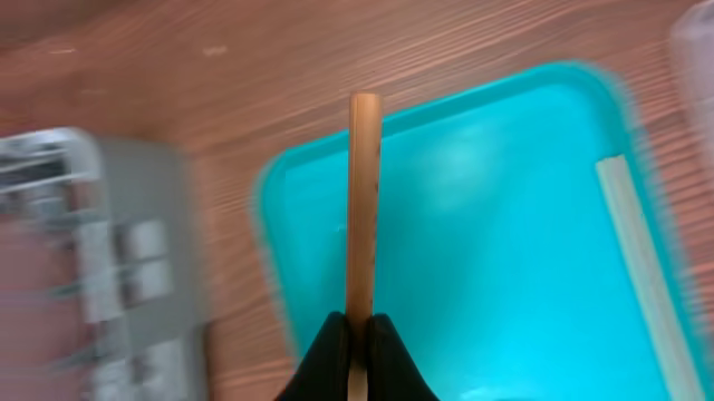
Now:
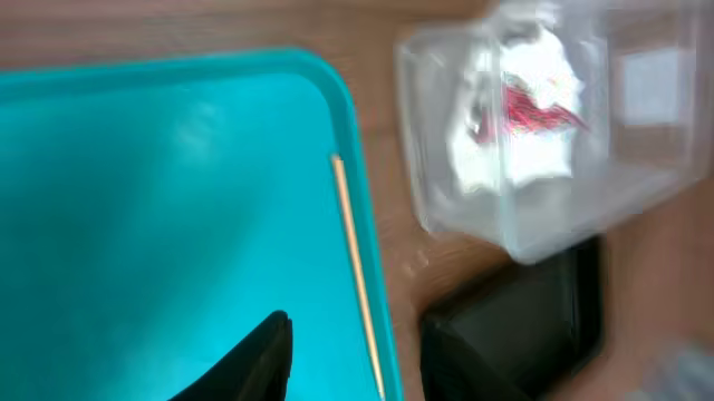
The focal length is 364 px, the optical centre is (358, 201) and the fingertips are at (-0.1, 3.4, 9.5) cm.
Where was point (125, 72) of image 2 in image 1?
[411, 113]
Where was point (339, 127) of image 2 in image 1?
[609, 128]
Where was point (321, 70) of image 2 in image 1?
[583, 77]
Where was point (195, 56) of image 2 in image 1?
[462, 90]
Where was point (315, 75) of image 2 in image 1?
[575, 83]
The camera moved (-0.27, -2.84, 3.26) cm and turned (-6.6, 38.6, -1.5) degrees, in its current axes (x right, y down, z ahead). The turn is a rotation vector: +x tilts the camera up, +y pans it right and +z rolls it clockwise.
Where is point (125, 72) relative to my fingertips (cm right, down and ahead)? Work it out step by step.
In image 1: (411, 113)
Lens distortion: small, but there's too little parallax to triangulate reliably
Depth by eye ≈ 21.7 cm
Right of the camera ≈ -14.1 cm
Down from the camera ≈ -7.8 cm
From the fingertips = (right, down, depth) - fingertips = (-14.1, -7.8, 21.7) - (-0.1, 3.4, 9.5) = (-14.0, -11.2, 12.2) cm
Would the fingertips close on that exact spot? no
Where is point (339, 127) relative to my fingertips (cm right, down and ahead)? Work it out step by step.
In image 1: (609, 128)
Lens distortion: small
Without the rotation = (609, 128) rotated by (6.6, -38.6, 1.5) degrees = (337, 102)
Disparity in y = 102 - 127 = -25 px
Pixels from centre = 102 - 201 = -99 px
Depth = (focal length · move down - pixels from centre · move ahead) / disparity = (364 · (-2.84) - (-99) · 3.26) / (-25) = (-1033.76 - (-322.74)) / (-25) = -711.02 / (-25) = 28.4 cm
Right of the camera = (x - centre x) · depth / focal length = (339 - 358) · 28.4 / 364 = -1.5 cm
Down from the camera = (y - centre y) · depth / focal length = (127 - 201) · 28.4 / 364 = -5.8 cm
From the fingertips = (right, down, depth) - fingertips = (-1.5, -5.8, 28.4) - (-0.1, 3.4, 9.5) = (-1.4, -9.2, 18.9) cm
Would the fingertips close on that exact spot? no
